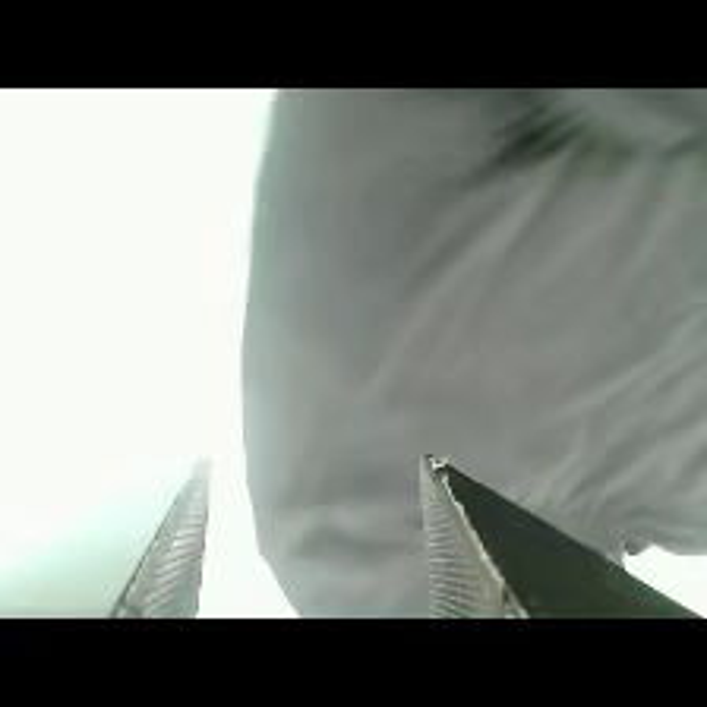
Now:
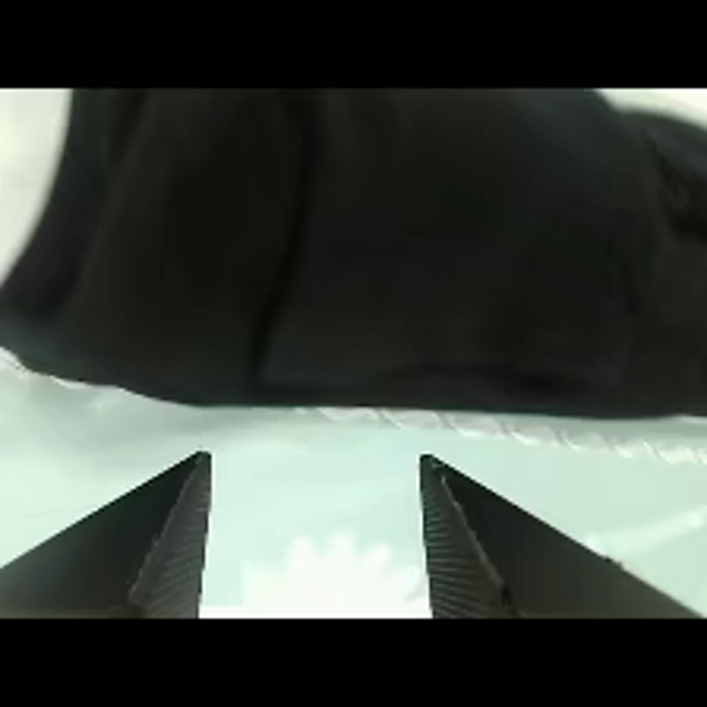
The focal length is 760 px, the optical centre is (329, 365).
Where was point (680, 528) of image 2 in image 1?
out of view
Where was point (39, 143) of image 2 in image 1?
out of view
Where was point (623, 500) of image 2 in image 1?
out of view
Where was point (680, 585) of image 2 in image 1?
out of view
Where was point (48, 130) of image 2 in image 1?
out of view
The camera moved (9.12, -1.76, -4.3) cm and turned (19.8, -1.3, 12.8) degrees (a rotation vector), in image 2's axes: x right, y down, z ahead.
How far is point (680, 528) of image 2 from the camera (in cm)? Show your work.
In image 1: out of view, so can't triangulate
Estimated depth ≈ 41.5 cm
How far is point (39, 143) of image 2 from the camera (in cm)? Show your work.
In image 1: out of view, so can't triangulate
Estimated depth ≈ 24.2 cm
